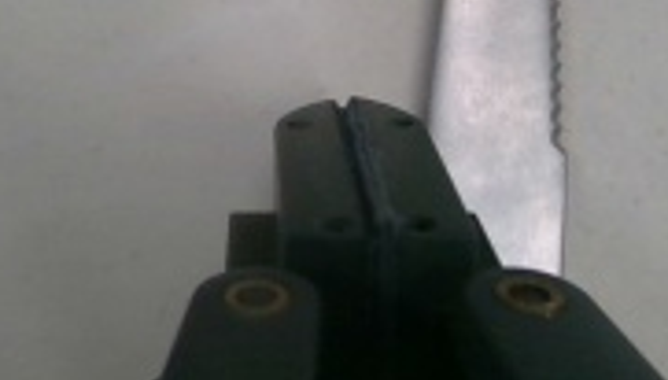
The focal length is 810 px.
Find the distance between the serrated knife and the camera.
I'd say 0.122 metres.
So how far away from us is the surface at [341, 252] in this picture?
0.078 metres or so.
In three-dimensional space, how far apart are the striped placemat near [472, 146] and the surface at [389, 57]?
I don't see the striped placemat anywhere in the frame.
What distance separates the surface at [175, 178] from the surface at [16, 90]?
Best guess: 0.030 metres.
